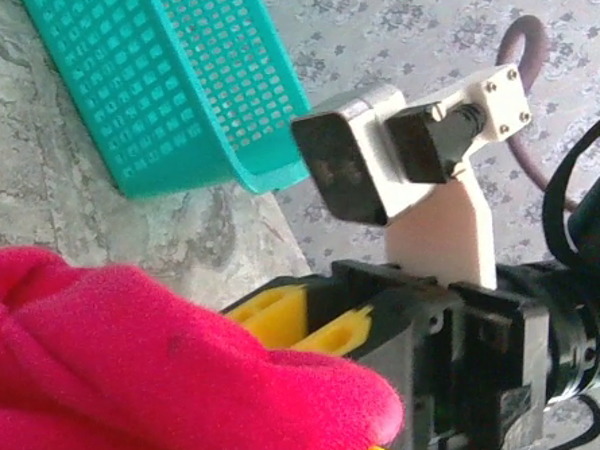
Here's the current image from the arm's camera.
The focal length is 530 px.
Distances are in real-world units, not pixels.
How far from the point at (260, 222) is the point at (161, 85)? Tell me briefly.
Roughly 282 millimeters.
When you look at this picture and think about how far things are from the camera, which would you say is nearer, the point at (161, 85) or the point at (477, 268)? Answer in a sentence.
The point at (477, 268) sits closer.
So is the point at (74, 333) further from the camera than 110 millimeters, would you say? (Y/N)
N
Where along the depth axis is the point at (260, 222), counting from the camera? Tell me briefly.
600 millimeters or so.
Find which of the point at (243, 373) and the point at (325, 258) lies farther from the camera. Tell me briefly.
Farther: the point at (325, 258)
